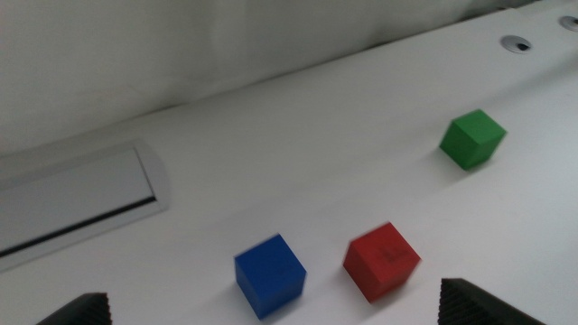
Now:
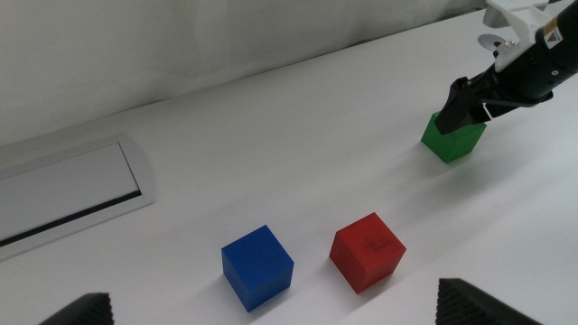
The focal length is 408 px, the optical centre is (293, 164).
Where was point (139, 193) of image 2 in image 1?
[154, 199]
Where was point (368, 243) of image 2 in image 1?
[382, 253]
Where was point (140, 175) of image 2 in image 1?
[155, 181]
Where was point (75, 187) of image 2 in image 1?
[93, 192]
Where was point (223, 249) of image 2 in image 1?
[236, 258]
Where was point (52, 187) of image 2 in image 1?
[71, 192]
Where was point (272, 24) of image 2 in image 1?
[287, 29]
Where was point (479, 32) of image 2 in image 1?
[501, 33]
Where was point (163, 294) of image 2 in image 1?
[177, 300]
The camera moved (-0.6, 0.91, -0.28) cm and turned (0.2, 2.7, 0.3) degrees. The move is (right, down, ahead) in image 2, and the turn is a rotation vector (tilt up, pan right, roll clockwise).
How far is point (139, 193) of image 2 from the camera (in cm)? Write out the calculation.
Match in image 1: (154, 199)
Lens distortion: small
Corrected for the turn = (154, 199) rotated by (-0.2, -2.7, -0.3) degrees = (132, 202)
Parallax in y = 202 - 193 = 9 px, too small to triangulate
Depth by eye ≈ 47.0 cm
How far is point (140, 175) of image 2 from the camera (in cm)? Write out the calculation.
Match in image 1: (155, 181)
Lens distortion: small
Corrected for the turn = (155, 181) rotated by (-0.2, -2.7, -0.3) degrees = (133, 184)
Parallax in y = 184 - 175 = 9 px, too small to triangulate
Depth by eye ≈ 48.7 cm
